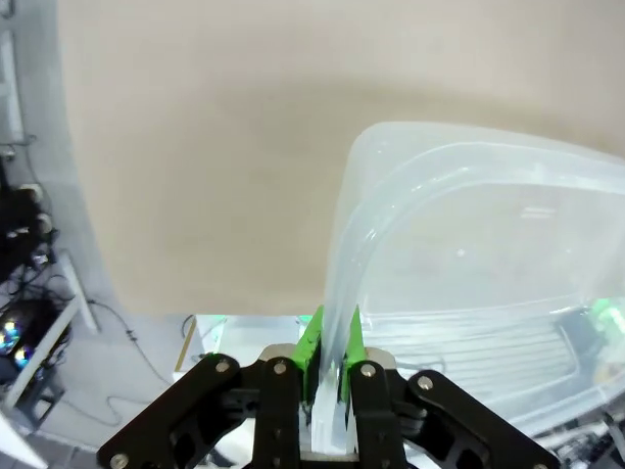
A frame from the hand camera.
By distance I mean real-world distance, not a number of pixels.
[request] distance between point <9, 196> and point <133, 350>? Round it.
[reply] 101 cm.
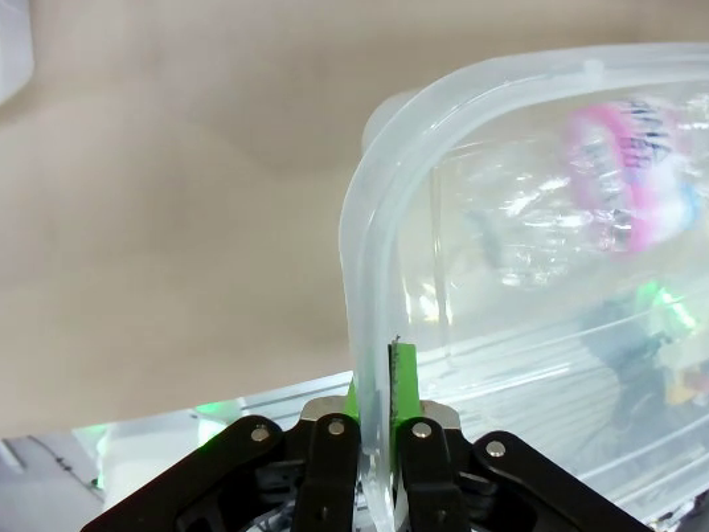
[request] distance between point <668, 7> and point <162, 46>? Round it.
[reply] 41 cm.
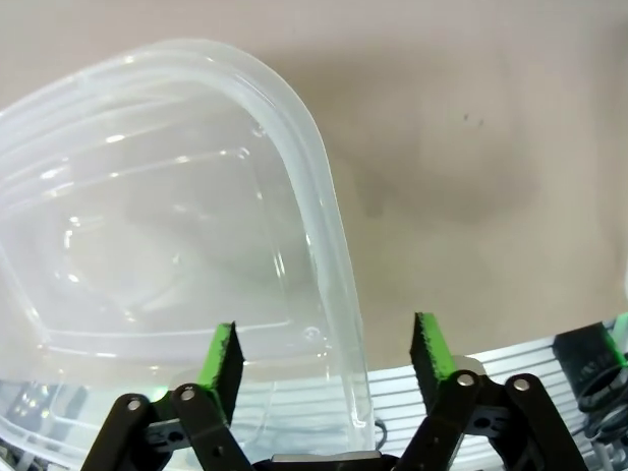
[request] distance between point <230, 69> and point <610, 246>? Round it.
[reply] 24 cm.
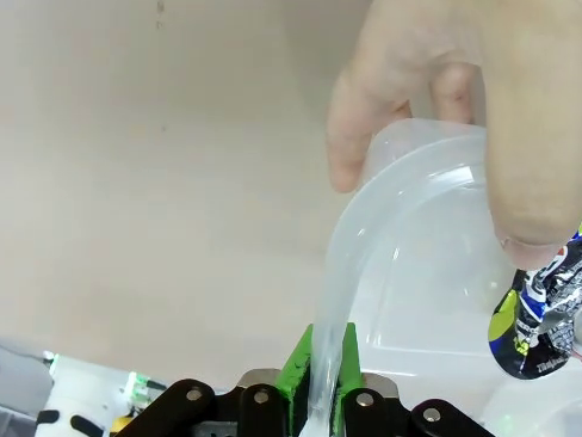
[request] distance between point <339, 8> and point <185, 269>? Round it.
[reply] 26 cm.
